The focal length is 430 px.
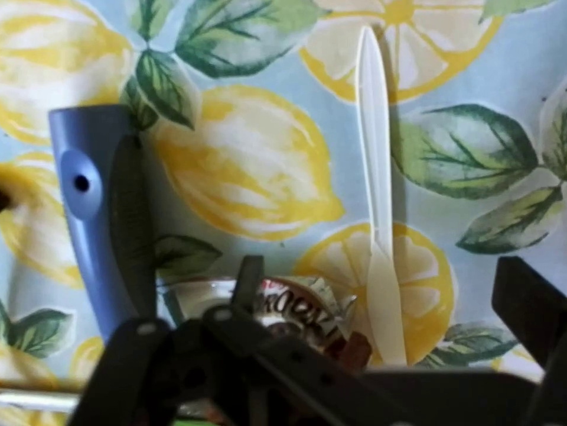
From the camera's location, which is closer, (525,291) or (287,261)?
(525,291)

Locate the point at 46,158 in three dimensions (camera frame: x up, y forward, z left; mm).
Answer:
(26, 215, 114)

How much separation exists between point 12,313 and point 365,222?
20.7cm

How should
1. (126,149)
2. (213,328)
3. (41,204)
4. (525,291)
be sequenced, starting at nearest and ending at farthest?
1. (213,328)
2. (525,291)
3. (126,149)
4. (41,204)

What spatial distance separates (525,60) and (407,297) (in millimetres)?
104

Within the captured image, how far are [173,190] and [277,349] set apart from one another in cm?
12.7

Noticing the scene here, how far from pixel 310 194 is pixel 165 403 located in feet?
0.337

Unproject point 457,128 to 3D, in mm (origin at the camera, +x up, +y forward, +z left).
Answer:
(32, 164, -67)

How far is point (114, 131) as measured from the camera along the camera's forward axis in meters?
0.180

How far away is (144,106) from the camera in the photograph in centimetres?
19.4

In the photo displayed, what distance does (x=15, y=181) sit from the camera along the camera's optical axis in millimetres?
224

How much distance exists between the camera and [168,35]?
181 mm

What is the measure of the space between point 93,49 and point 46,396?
7.89 inches

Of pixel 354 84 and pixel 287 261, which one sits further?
pixel 287 261

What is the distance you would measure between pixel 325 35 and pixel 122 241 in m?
0.119

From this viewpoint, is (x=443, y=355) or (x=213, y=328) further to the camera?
(x=443, y=355)

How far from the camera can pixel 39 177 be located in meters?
0.219

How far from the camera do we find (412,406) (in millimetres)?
73

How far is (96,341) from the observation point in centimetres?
24.3

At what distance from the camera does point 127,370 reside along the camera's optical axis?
9.2 centimetres

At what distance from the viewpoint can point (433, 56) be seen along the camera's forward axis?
158 mm

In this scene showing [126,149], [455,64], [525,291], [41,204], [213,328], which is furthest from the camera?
[41,204]

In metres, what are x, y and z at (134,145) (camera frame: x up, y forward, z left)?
(0.029, 0.191, 0.065)
